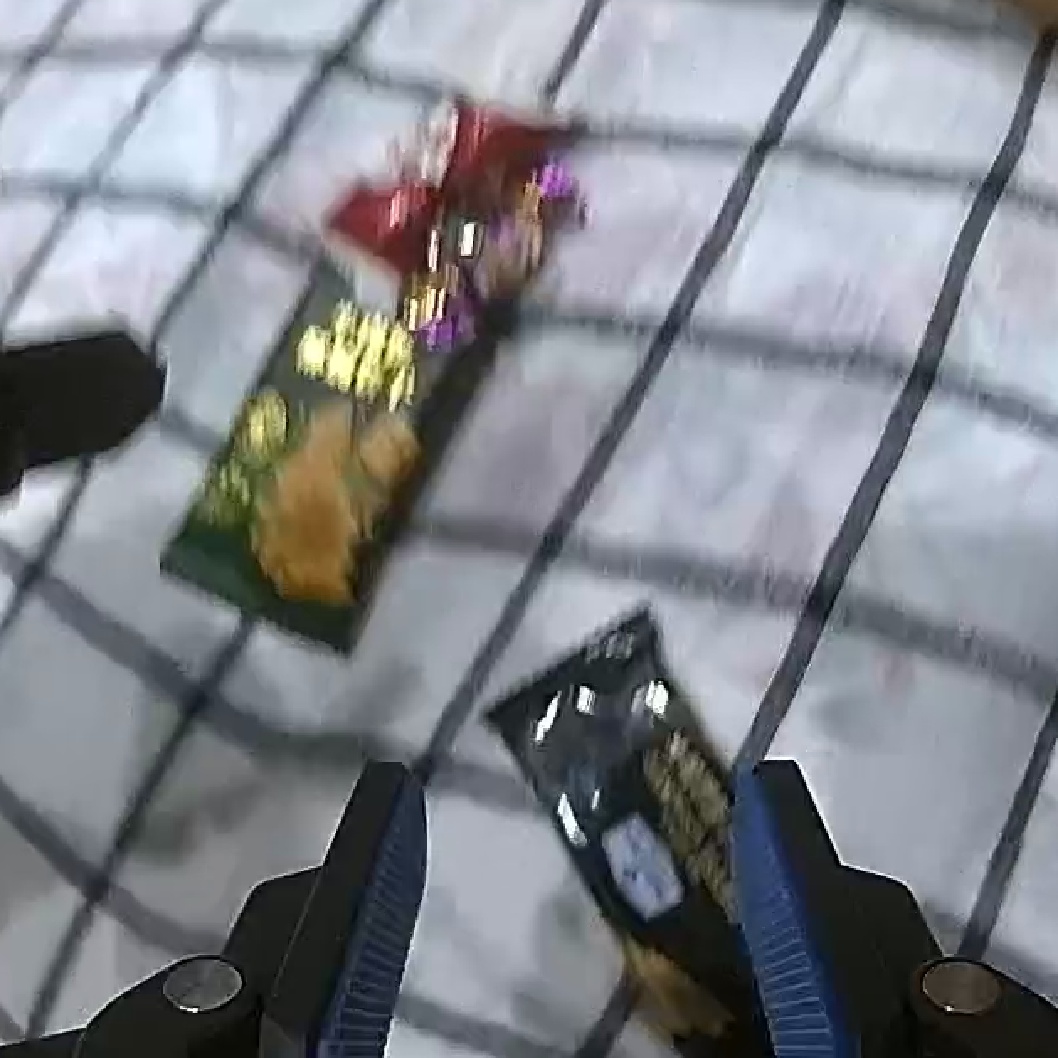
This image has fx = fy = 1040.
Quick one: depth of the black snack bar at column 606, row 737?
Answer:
Roughly 20.1 centimeters.
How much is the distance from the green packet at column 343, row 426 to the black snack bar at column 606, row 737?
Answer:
roughly 8.7 centimeters
